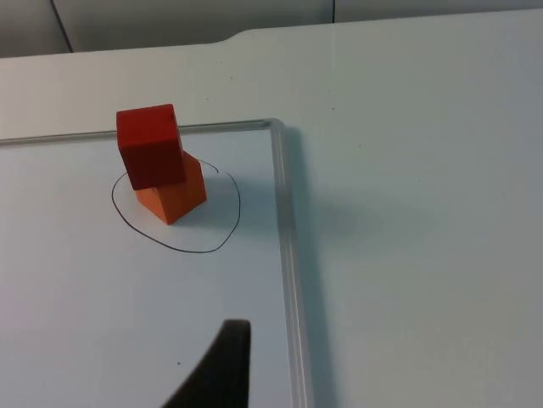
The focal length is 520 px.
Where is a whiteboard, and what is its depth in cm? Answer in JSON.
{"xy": [112, 314], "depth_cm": 43.5}
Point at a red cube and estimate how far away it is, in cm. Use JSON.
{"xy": [148, 132], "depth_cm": 42.7}
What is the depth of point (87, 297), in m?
0.45
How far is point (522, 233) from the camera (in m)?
0.47
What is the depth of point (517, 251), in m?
0.45
